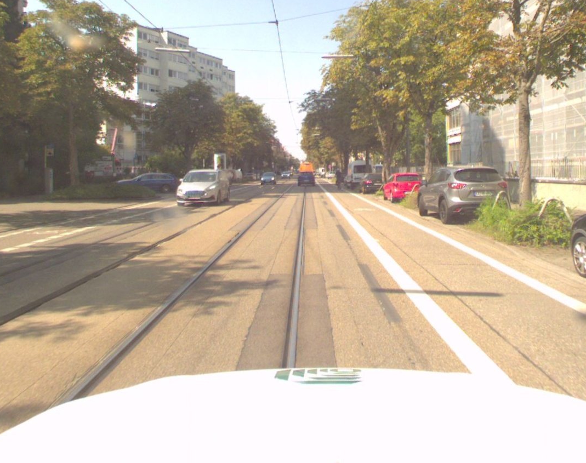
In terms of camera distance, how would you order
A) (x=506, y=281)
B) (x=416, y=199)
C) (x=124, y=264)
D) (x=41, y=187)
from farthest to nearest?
(x=41, y=187) > (x=416, y=199) > (x=124, y=264) > (x=506, y=281)

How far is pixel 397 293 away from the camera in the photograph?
657 centimetres

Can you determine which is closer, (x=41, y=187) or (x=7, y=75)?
(x=7, y=75)

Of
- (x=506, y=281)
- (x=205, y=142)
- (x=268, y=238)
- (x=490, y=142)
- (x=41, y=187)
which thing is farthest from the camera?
(x=205, y=142)

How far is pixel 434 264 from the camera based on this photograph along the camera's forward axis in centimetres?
855

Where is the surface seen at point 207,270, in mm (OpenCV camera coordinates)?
(-1289, 559, 8267)

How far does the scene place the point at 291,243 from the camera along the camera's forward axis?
36.2 feet

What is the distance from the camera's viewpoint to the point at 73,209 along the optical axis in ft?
74.9

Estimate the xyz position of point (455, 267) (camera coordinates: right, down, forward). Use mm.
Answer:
(2537, 530, 8300)

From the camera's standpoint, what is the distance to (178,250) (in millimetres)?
10318

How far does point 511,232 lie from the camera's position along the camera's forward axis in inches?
416

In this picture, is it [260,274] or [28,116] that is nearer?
[260,274]

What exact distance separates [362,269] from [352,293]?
1.45 m

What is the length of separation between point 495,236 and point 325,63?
20329 millimetres

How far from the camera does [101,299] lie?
6449mm

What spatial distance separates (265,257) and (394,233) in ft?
14.5

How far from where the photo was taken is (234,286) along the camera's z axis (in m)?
7.12

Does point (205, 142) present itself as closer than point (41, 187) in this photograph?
No

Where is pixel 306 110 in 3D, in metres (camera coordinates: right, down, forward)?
(1.73, -14.47, 62.74)

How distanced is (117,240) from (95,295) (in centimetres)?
559

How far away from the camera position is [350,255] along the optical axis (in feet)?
31.0

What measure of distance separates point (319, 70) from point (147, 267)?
23.1m

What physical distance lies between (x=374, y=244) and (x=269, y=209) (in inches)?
394
